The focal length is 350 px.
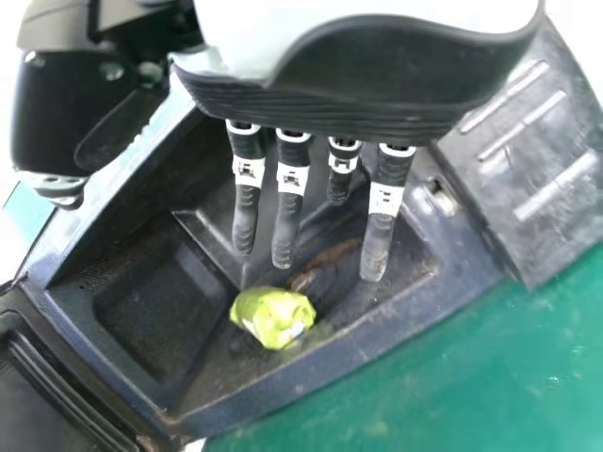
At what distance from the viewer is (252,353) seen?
30.5 centimetres

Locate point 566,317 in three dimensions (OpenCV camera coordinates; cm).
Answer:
(14.2, 6.4, 15.4)

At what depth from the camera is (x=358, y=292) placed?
26.9 cm

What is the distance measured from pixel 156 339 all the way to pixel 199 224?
0.197 m

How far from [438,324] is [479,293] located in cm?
3.8

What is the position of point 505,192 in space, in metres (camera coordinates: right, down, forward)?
(0.103, -0.006, 0.168)

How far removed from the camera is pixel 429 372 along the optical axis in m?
0.200

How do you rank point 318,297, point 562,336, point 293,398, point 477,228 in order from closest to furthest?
point 562,336 < point 477,228 < point 293,398 < point 318,297

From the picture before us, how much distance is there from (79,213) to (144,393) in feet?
0.610

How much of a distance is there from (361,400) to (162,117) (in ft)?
0.772

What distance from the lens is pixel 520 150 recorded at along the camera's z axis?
0.529 feet

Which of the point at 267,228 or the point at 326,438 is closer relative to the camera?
the point at 326,438

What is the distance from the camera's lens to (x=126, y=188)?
0.778ft

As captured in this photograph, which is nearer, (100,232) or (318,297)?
(100,232)

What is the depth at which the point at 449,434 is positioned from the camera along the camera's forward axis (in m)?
0.149

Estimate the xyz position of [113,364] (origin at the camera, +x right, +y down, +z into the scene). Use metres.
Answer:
(-0.191, 0.155, 0.273)

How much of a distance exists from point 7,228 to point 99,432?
20.3cm

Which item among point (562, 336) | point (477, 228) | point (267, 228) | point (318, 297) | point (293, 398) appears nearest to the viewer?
point (562, 336)

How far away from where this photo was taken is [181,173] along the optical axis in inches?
17.50

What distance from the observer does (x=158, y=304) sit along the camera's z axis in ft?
1.281

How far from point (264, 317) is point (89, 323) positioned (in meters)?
0.180

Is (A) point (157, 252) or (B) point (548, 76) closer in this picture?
(B) point (548, 76)

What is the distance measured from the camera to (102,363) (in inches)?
10.51
